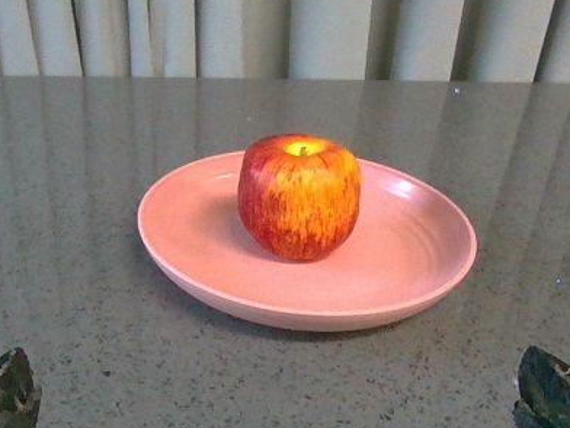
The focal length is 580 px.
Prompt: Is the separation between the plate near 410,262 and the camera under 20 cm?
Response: no

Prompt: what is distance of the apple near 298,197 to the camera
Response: 31.2 cm

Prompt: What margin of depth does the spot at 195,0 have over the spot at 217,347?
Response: 40.0 cm

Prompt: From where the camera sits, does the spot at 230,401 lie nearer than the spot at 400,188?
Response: yes

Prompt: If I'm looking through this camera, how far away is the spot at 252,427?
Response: 23.8 cm

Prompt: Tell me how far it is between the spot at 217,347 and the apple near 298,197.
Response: 9.0 cm

